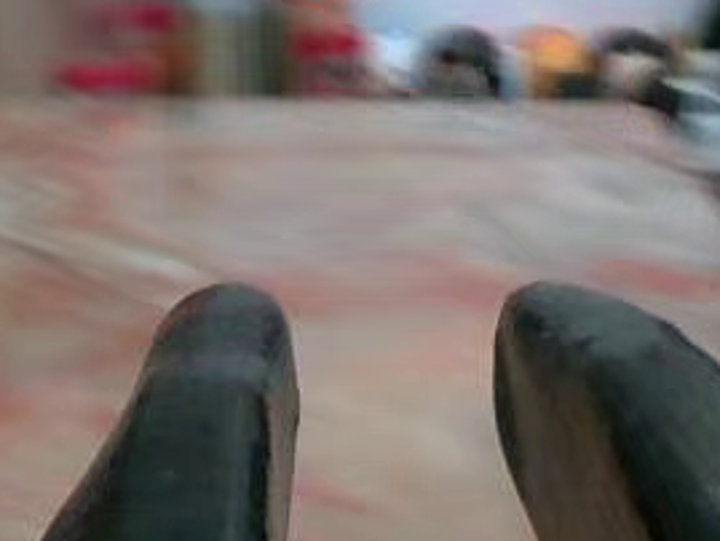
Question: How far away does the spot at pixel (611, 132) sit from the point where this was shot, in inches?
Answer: About 33 inches.

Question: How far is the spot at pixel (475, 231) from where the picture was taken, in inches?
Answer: 21 inches.

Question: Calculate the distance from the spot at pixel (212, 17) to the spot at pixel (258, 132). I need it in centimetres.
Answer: Somewhere around 38 centimetres.

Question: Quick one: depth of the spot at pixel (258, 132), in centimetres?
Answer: Approximately 83 centimetres.

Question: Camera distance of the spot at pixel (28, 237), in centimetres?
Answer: Around 53 centimetres.

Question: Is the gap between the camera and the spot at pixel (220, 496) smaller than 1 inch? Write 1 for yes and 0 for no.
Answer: 0

